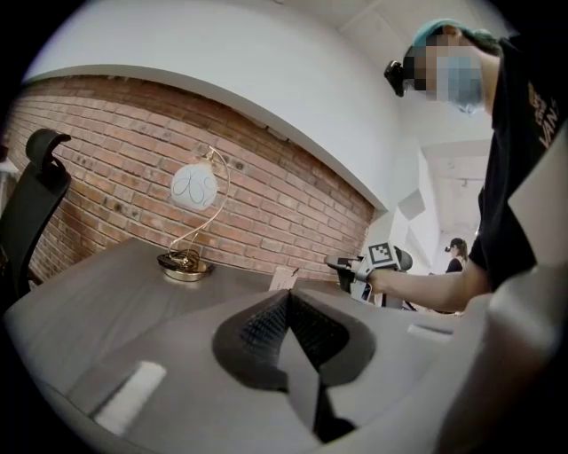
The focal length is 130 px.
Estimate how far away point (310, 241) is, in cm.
77.0
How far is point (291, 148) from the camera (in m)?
0.65
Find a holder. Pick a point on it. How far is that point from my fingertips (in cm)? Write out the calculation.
Where the fingertips would meet: pixel (294, 287), depth ≈ 11.0 cm
Holder: pixel (284, 278), depth ≈ 46.7 cm
Ahead = object depth − fingertip depth = 46.7 − 11.0 = 35.7 cm
Right of the fingertips ≈ -1.2 cm
Down from the fingertips ≈ 14.1 cm
Total distance = √(ahead² + right² + down²) = √(35.7² + (-1.2)² + 14.1²) = 38.4 cm
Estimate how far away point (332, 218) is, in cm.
82.5
